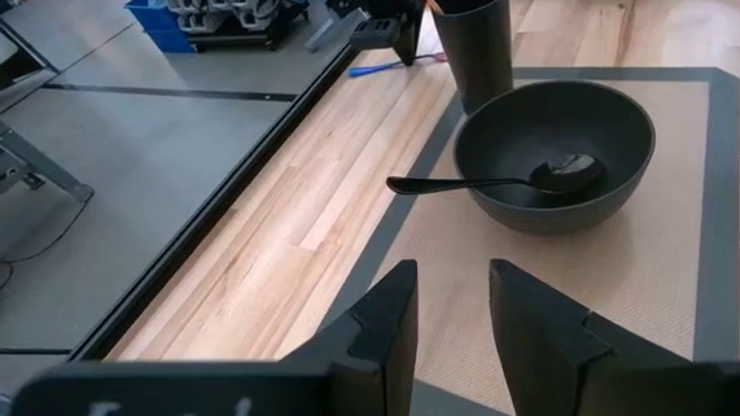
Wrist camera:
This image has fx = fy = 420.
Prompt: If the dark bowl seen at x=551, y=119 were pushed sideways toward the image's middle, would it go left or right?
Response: left

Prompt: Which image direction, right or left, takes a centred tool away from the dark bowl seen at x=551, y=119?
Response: left

